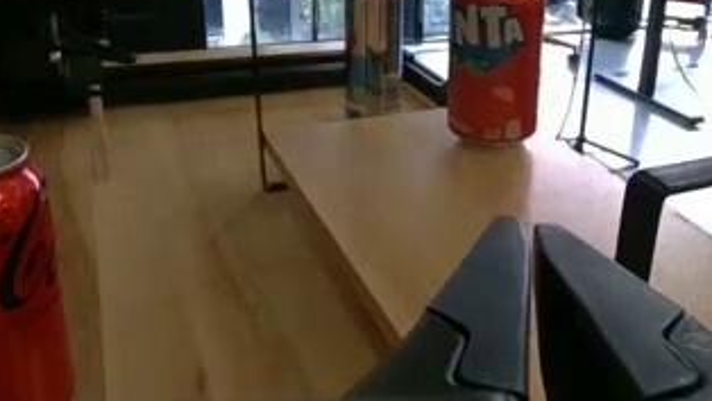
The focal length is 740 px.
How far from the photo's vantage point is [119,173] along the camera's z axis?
605 mm

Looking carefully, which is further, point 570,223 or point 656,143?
point 656,143

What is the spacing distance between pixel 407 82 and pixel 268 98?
151 mm

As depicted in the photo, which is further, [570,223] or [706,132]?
[706,132]

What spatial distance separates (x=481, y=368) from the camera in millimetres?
64

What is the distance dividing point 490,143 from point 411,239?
13.0cm

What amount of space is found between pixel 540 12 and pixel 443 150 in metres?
0.120

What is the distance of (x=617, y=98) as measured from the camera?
3.546m

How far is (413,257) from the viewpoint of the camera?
1.305 ft

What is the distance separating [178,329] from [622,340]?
0.377 metres

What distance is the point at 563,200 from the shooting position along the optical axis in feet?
1.494

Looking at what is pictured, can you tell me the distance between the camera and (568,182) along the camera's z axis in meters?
0.480

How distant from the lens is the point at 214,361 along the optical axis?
397 millimetres

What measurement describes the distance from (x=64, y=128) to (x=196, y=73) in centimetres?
15.8

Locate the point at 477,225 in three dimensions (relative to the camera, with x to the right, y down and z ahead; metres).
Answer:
(0.072, 0.014, 0.427)

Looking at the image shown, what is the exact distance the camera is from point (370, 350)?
39.9cm

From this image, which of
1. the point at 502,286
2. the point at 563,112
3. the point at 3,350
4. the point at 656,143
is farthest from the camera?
the point at 563,112

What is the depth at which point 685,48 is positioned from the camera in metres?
4.372

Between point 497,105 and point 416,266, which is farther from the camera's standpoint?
point 497,105

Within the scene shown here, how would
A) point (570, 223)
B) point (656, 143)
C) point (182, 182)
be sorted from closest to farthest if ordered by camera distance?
point (570, 223) → point (182, 182) → point (656, 143)

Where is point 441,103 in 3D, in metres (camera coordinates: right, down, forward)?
(0.088, -0.099, 0.741)

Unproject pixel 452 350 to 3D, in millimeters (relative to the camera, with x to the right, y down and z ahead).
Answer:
(9, 13, 67)
